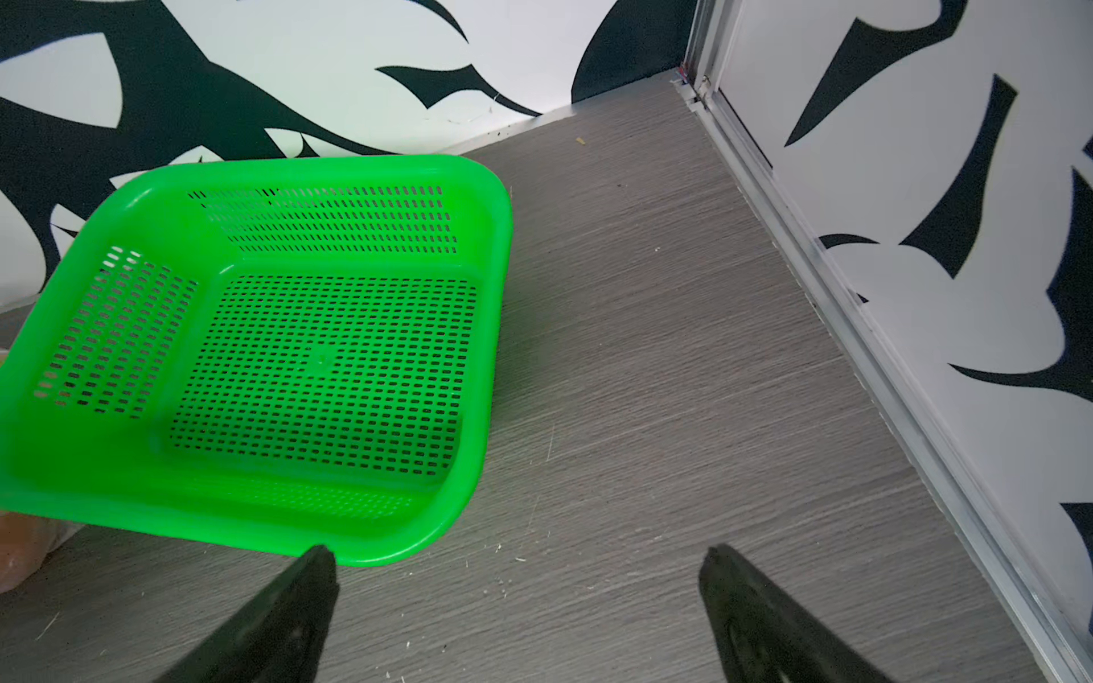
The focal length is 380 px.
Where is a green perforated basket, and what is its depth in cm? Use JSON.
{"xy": [248, 368], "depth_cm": 38.1}
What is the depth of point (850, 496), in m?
0.269
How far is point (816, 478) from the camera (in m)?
0.277
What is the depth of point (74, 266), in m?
0.320
